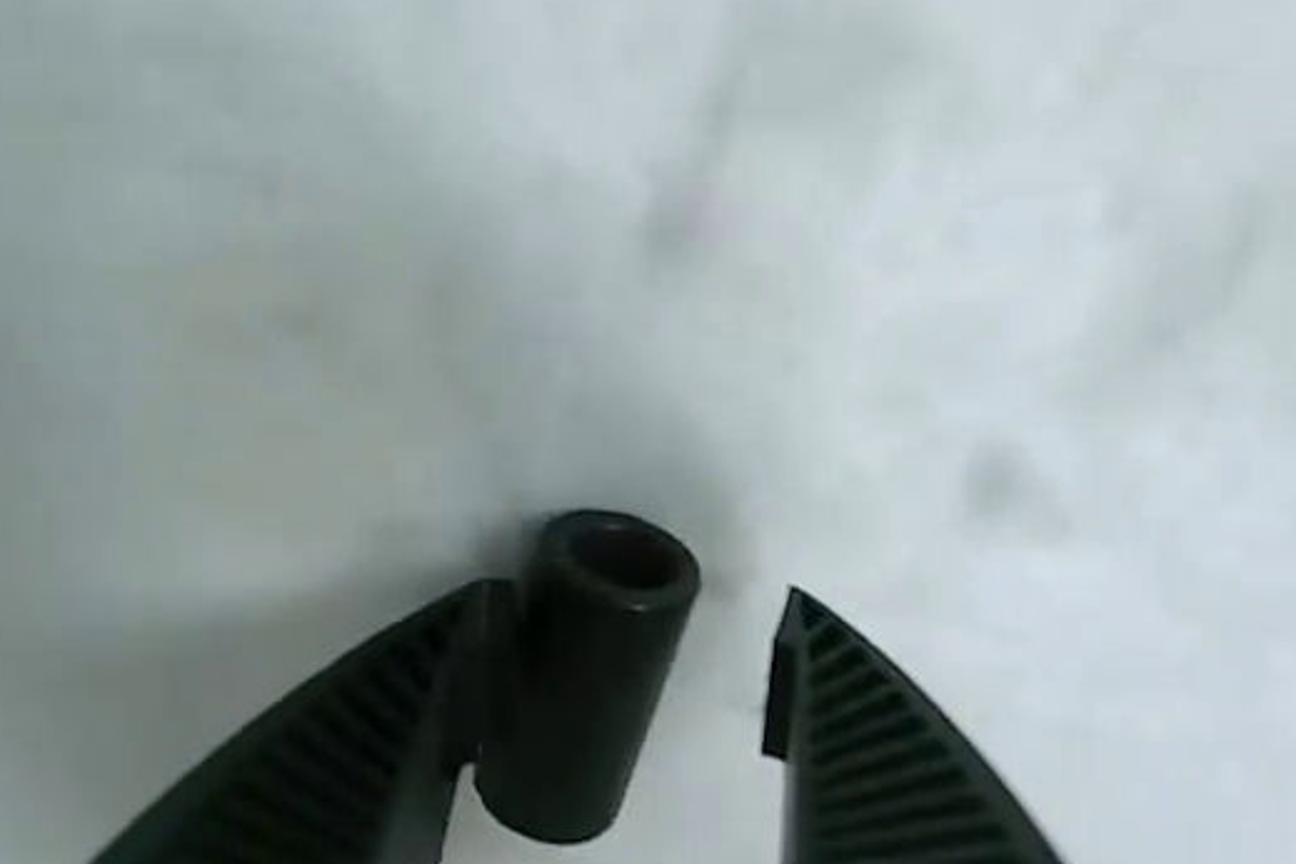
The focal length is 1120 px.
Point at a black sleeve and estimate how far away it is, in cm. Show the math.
Position in the image: (583, 707)
Endpoints: (518, 654), (656, 704)
Apparent size = √((656 - 518)² + (704 - 654)²) = 147 px
Physical size ≈ 1.6 cm
Distance from the camera = focal length · physical size / apparent size = 1120 · 1.6 / 147 = 12.2 cm
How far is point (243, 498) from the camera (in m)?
0.12
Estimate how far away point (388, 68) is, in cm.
10.2
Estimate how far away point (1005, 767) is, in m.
0.14
